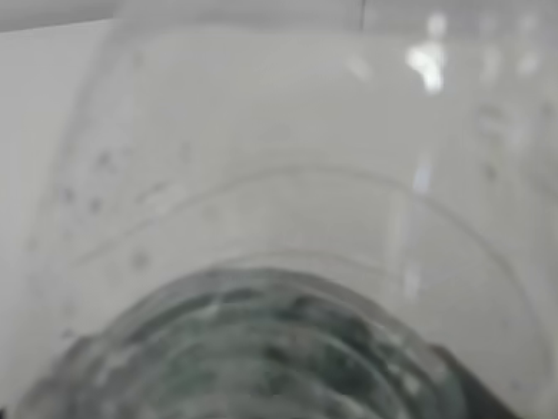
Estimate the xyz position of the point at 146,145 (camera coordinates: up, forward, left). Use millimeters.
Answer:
(27, 294, 56)

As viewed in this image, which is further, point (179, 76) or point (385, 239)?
point (179, 76)

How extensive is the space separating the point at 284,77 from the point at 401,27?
0.12m

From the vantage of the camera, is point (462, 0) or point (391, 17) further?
point (462, 0)

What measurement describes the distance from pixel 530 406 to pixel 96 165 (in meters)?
0.18

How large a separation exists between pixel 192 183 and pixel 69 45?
13.5 cm

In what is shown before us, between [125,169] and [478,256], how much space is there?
0.14 meters

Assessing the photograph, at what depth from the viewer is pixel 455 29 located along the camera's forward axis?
0.45 metres

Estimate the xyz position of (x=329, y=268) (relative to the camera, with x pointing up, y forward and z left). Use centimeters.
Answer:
(-2.0, 24.6, -1.8)

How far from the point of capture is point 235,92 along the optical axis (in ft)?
1.13

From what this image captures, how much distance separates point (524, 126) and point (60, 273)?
238 millimetres

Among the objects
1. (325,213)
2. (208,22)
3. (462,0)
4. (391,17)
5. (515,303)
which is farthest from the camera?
(462,0)

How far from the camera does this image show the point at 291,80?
1.189 feet

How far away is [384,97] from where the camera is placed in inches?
14.15

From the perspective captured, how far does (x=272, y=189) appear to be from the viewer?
0.28m

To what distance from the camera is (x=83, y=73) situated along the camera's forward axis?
0.34 metres

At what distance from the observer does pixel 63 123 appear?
11.73 inches

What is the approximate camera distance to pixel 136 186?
27.0 cm

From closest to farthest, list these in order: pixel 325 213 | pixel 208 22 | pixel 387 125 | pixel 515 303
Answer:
1. pixel 515 303
2. pixel 325 213
3. pixel 387 125
4. pixel 208 22

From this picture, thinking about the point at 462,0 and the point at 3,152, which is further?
the point at 462,0

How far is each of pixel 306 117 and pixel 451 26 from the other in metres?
0.17

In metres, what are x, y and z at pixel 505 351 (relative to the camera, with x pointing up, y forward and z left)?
(-0.044, 0.227, -0.071)

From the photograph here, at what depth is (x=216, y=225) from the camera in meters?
0.26
